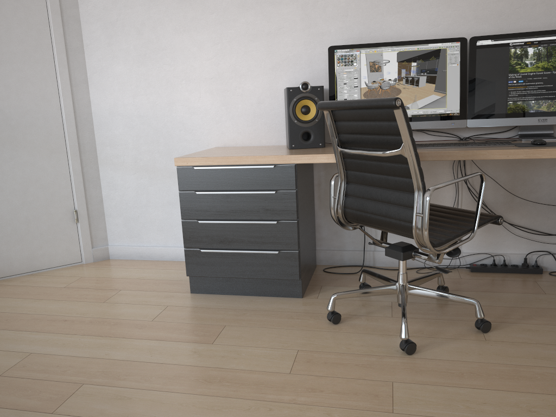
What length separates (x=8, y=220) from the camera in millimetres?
2985

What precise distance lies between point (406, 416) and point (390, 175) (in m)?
0.90

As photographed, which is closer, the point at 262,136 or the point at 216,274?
the point at 216,274

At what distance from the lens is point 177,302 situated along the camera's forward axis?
2.53 meters

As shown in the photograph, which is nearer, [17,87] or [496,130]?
[496,130]

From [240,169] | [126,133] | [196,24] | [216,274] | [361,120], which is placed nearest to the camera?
[361,120]

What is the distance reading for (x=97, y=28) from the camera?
3.02 m

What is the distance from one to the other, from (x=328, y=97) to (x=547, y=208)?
1.36 meters

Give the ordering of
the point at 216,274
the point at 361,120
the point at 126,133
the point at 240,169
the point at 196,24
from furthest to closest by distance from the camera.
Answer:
the point at 126,133 → the point at 196,24 → the point at 216,274 → the point at 240,169 → the point at 361,120

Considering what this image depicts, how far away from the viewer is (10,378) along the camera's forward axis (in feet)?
6.12

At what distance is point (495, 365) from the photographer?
179 cm

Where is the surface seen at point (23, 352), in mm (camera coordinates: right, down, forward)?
(-1096, 617, 2070)

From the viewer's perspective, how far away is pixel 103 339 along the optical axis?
2.15m

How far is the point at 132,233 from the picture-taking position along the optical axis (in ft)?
10.7

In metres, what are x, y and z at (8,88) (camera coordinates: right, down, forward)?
(-1.61, -0.72, 2.88)

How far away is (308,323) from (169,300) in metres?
0.80

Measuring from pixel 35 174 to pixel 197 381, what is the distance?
6.39 ft

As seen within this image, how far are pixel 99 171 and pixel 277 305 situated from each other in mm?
1622

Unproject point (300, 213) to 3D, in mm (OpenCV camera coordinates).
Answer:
(114, 23, 2433)

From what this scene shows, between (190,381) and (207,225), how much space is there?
90cm

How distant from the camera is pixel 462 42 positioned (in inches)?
97.9

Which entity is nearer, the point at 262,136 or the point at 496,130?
the point at 496,130

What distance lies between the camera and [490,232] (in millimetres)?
2756
